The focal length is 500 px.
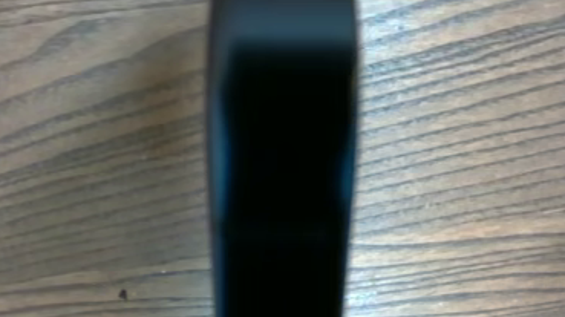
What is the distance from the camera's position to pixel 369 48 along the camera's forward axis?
0.232m

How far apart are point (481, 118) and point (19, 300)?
0.812 ft

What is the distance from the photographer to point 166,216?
0.800ft

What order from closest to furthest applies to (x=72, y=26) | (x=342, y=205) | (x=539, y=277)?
1. (x=342, y=205)
2. (x=72, y=26)
3. (x=539, y=277)

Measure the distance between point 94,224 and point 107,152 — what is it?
37mm

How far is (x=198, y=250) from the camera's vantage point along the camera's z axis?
9.80 inches

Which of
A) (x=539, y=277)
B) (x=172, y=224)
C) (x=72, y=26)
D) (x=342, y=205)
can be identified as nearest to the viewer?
(x=342, y=205)

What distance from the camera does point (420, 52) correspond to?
0.772ft

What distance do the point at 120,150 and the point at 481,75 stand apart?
177 millimetres

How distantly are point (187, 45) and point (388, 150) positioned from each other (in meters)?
0.108

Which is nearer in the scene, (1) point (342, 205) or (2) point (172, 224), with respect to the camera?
(1) point (342, 205)

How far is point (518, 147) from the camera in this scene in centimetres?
24.9

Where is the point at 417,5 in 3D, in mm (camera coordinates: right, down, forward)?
(62, -71, 230)

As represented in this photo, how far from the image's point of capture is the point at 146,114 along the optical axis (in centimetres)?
23.2

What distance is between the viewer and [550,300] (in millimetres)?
271

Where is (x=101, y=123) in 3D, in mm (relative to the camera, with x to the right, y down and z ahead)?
(-84, -16, 231)

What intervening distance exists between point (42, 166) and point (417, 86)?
182 millimetres

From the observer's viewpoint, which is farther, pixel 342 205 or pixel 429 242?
pixel 429 242

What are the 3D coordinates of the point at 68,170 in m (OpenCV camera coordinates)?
(-0.102, 0.006, 0.235)

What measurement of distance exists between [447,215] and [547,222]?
0.055 metres

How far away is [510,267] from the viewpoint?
26.4 cm

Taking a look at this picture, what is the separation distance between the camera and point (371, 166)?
24.6cm

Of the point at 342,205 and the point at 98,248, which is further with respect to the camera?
the point at 98,248
